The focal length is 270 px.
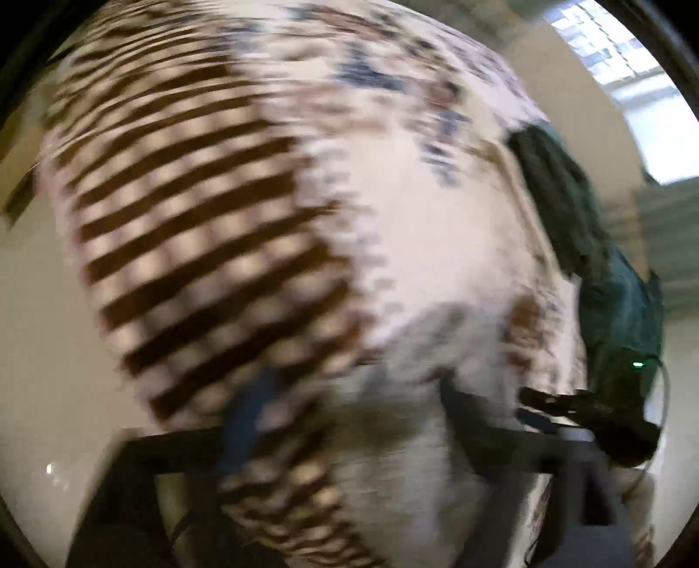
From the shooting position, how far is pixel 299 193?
179 millimetres

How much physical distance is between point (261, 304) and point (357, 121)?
0.607 feet

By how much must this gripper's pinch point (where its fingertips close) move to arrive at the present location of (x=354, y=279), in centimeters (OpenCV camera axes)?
(0.2, -4.7, 6.4)

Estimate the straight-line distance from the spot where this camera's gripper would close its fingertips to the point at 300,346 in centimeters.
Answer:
5.2

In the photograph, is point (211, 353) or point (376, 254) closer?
point (211, 353)

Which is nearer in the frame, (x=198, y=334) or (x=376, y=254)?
(x=198, y=334)

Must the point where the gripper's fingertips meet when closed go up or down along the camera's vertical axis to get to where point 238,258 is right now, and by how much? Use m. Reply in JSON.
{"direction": "up", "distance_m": 0.059}

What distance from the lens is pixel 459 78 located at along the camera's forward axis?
374 millimetres

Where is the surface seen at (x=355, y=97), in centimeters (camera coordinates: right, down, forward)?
(0.3, -19.8, 21.3)

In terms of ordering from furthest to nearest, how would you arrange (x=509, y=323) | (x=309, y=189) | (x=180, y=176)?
1. (x=509, y=323)
2. (x=309, y=189)
3. (x=180, y=176)

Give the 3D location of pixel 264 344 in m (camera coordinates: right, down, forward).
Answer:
(-0.054, 0.029, 0.159)

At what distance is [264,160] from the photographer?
168 millimetres

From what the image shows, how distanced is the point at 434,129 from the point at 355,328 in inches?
10.40

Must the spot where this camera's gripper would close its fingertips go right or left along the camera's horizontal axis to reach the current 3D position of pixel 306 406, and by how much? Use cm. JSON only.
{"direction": "left", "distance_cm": 3.1}

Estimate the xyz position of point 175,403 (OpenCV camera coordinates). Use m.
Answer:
(-0.105, 0.064, 0.125)

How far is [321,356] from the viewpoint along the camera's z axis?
17.6 centimetres

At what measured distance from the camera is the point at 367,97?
0.222 meters

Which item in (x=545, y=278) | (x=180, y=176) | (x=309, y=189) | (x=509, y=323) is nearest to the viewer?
(x=180, y=176)

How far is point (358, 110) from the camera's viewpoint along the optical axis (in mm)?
213

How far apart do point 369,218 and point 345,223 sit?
2.2 centimetres

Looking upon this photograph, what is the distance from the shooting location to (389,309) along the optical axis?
0.678 feet

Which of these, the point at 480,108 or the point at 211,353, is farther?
the point at 480,108

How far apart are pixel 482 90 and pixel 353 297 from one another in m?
0.622

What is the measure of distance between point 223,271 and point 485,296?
26.3 centimetres

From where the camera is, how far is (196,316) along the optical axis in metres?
0.139

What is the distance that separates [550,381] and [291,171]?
553 mm

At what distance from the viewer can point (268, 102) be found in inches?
6.70
